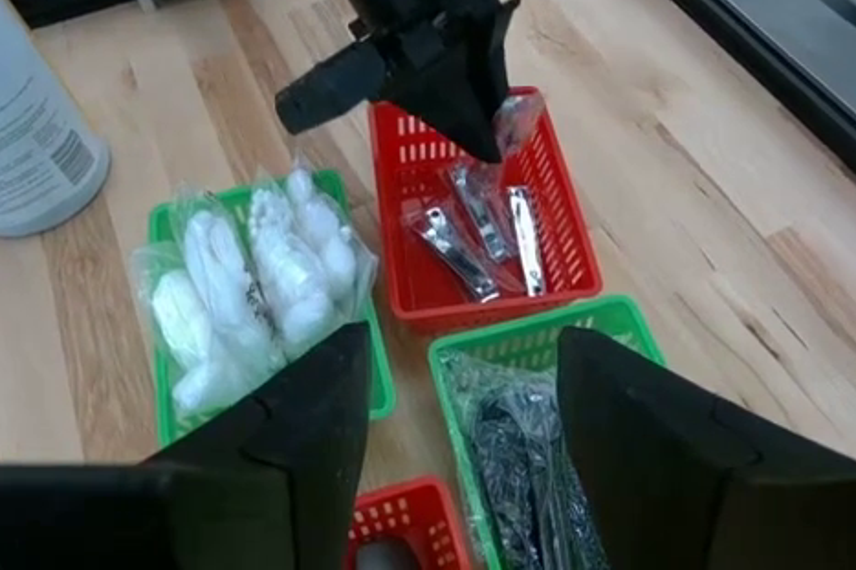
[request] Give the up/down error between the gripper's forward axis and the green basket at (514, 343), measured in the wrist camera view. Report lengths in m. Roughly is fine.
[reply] 0.10m down.
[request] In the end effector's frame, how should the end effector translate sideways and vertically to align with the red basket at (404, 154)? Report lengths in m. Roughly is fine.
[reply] 0.01m left and 0.03m down.
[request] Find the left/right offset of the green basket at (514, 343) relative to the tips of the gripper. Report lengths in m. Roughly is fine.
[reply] 0.04m right.
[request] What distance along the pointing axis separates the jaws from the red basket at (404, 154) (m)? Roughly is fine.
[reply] 0.31m.
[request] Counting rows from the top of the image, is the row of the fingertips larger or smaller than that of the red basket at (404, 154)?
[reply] Larger.
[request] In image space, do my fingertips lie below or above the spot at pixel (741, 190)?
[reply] Below.
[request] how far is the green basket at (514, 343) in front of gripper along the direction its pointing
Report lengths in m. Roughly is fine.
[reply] 0.18m.
